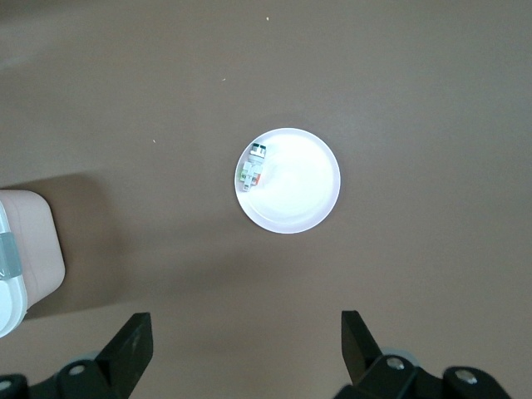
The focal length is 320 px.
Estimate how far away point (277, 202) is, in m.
0.582
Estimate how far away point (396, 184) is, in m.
0.573
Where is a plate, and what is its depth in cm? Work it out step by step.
Pixel: (302, 195)
Opposite edges: (234, 181), (340, 181)
Span in the image = 340 − 234 = 106 px
Real span ≈ 18.5 cm
Depth = focal length × real span ÷ span in the image = 320 × 18.5 ÷ 106 = 55.8 cm
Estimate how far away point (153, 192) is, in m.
0.591
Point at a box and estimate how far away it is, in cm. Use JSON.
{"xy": [26, 248], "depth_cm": 50.1}
